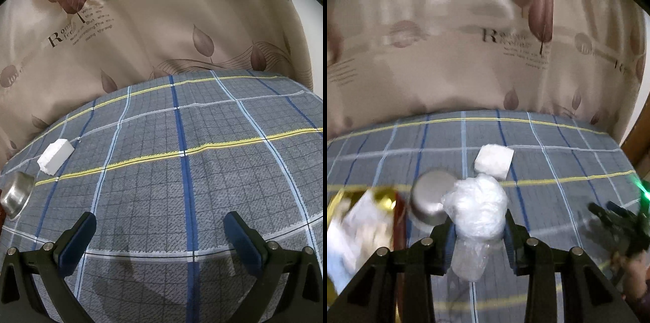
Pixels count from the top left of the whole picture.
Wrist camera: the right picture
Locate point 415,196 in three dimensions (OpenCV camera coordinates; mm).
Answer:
(-116, 54, 218)

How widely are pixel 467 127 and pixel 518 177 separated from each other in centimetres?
19.6

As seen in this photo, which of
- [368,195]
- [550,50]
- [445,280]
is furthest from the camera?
[550,50]

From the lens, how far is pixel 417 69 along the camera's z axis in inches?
12.29

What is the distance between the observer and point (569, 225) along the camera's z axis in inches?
9.43

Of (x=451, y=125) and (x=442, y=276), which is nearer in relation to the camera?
(x=442, y=276)

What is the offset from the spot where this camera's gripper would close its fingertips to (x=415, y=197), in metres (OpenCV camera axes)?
(-0.107, 0.013, 0.089)

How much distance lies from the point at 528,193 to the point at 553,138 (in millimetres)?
216

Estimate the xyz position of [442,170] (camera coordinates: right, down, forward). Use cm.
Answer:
(-8.0, 1.4, 25.3)

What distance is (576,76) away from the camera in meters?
0.398

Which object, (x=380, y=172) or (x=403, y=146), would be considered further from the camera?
(x=403, y=146)

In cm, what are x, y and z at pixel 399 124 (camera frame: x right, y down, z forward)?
(-26.5, -11.6, 39.4)

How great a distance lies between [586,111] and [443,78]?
546 mm

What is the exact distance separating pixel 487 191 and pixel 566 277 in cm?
8.0

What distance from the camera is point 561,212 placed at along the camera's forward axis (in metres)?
0.260

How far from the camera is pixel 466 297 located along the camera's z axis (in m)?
0.148

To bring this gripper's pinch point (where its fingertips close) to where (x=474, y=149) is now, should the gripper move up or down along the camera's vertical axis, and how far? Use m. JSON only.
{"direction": "up", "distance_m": 0.072}

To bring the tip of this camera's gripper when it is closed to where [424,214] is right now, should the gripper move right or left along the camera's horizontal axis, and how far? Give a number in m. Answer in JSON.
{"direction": "left", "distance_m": 0.094}

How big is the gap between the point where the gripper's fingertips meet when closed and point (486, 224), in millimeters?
37

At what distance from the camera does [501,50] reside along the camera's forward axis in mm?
328

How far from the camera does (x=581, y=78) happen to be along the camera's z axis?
0.403 meters

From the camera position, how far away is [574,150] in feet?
1.297

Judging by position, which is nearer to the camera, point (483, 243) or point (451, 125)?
point (483, 243)

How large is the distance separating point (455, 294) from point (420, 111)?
0.449m

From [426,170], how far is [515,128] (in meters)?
0.262

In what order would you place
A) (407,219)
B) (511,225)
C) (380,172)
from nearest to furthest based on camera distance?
(511,225) < (407,219) < (380,172)

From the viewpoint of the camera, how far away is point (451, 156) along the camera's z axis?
33.2cm
